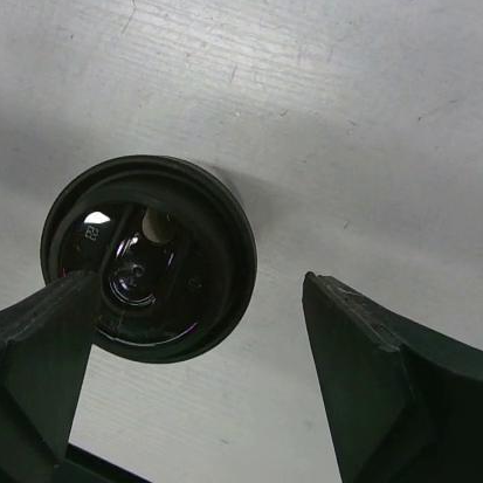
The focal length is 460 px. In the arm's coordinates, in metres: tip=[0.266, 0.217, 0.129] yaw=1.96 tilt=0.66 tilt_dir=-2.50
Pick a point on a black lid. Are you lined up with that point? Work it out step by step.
Black lid: at (152, 222)
Going straight down, the gripper lands at: (201, 242)
Error right in the picture ≈ -0.020 m
Error up in the picture ≈ 0.005 m
Picture right, in the arm's axes = (cos(yaw), sin(yaw)) = (cos(1.96), sin(1.96)) = (-0.379, 0.925)
Picture up, in the arm's axes = (-sin(yaw), cos(yaw)) = (-0.925, -0.379)
Move = error right × picture right + error up × picture up = -0.020 × (-0.379, 0.925) + 0.005 × (-0.925, -0.379) = (0.003, -0.020) m
Target = tip + move = (0.266, 0.217) + (0.003, -0.020) = (0.269, 0.197) m
Length of the move = √(0.003² + (-0.020)²) = 0.02022 m
Lined up (within 0.02 m)? 0.02022 ≥ 0.02, so no
